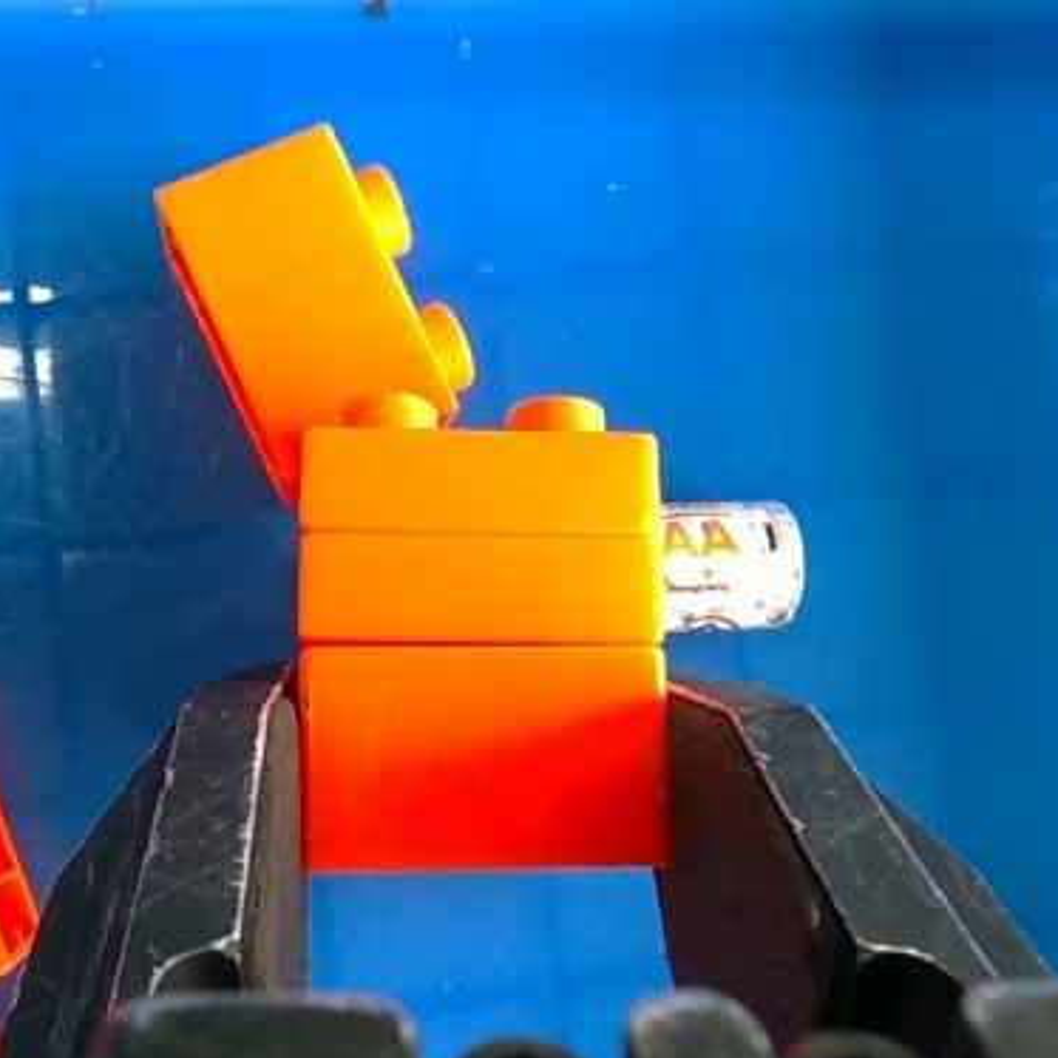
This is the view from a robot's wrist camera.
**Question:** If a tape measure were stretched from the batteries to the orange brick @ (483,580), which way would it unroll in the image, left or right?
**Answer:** Left

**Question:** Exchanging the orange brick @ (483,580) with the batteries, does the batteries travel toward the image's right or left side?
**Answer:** Left

